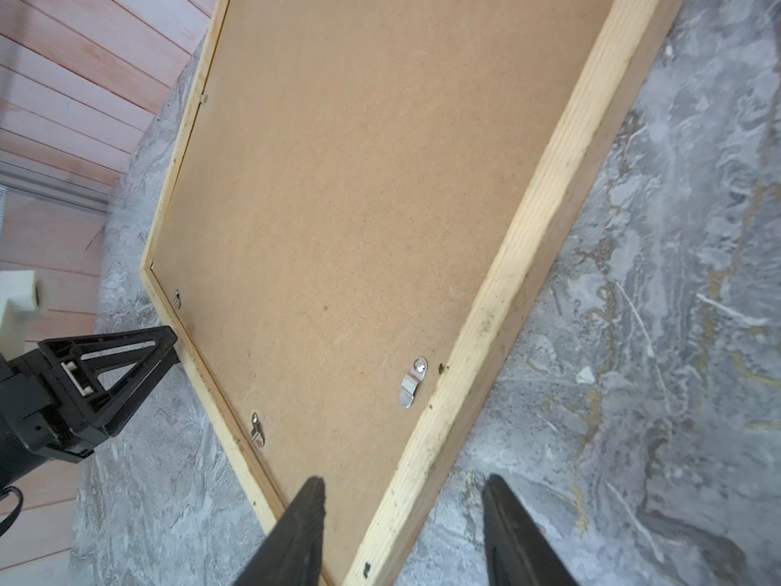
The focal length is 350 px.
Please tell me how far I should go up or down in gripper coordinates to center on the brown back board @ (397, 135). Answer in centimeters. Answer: 7.7 centimeters up
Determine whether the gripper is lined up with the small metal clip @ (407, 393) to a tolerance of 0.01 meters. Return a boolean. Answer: false
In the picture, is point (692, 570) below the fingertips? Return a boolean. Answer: true
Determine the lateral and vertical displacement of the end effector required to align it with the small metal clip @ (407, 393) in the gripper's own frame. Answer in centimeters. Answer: 0.4 centimeters right, 2.4 centimeters down
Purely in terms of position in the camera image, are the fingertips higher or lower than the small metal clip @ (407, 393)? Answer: lower
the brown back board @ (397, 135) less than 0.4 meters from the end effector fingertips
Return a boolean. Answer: true
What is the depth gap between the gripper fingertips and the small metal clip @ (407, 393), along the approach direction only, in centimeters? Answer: 6.6 centimeters
